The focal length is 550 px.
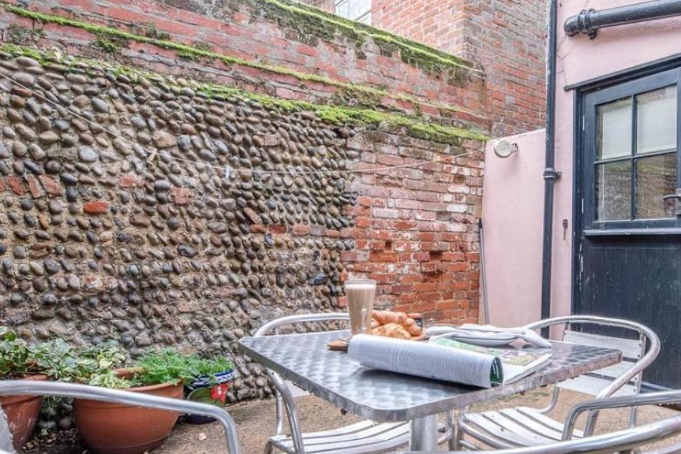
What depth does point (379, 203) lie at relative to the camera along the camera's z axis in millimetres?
4199

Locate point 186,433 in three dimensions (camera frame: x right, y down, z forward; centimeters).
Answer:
(-80, 114, 324)

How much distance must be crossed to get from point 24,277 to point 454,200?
9.57 ft

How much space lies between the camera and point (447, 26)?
5.21 m

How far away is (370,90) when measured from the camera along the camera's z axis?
14.3 ft

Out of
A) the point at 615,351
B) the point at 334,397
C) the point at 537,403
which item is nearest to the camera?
the point at 334,397

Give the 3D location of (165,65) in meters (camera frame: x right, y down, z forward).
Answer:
(-1.04, -1.01, 3.72)

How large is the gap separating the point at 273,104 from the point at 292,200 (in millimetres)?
661

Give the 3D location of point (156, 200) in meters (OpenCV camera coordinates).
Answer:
(-1.04, -0.16, 3.55)

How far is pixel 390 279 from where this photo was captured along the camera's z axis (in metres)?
4.21

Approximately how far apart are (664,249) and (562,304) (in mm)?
952

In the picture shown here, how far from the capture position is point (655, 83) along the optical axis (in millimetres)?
3238

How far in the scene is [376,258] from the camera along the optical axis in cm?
418

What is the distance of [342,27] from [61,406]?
305 cm

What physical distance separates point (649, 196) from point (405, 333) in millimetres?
2579

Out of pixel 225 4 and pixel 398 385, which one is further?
pixel 225 4

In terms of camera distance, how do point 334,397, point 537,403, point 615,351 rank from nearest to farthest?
point 334,397, point 615,351, point 537,403

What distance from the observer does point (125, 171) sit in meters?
3.49

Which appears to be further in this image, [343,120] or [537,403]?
[343,120]

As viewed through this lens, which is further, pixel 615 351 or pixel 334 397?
pixel 615 351

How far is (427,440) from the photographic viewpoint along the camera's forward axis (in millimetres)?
1434

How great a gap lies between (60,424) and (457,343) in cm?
253

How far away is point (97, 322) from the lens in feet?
11.1
